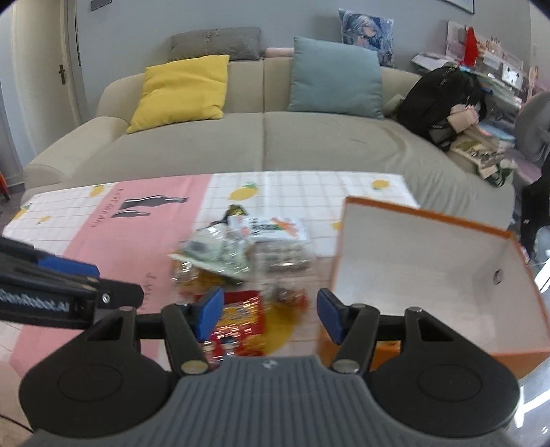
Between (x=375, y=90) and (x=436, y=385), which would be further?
(x=375, y=90)

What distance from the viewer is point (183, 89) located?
966 mm

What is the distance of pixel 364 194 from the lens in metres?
0.56

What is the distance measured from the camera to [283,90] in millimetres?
1120

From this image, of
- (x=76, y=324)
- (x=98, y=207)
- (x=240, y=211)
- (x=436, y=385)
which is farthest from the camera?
(x=98, y=207)

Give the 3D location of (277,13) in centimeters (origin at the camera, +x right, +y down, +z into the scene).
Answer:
(3.1, -117.8, 101.7)

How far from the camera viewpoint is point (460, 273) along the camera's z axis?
347mm

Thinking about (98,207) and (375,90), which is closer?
(98,207)

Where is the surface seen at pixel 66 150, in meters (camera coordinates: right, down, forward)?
(-0.868, -0.347, 0.792)

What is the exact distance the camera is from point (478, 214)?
70.8 cm

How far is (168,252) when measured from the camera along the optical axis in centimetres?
41.8

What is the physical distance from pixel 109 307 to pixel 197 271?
218mm

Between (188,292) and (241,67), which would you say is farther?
(241,67)

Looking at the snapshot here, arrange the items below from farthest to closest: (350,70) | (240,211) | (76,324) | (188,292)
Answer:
(350,70) → (240,211) → (188,292) → (76,324)

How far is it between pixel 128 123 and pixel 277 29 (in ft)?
3.14

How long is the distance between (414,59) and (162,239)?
163.3 cm

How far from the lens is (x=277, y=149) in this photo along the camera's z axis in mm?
757

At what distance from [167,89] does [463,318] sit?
1284mm

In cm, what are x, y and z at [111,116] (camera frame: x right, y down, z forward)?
(-89.5, -64.9, 113.1)

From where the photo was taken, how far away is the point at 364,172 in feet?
2.18

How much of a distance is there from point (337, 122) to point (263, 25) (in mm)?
774

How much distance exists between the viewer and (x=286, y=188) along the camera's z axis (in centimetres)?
57.5

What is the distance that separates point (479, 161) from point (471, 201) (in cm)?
16.9
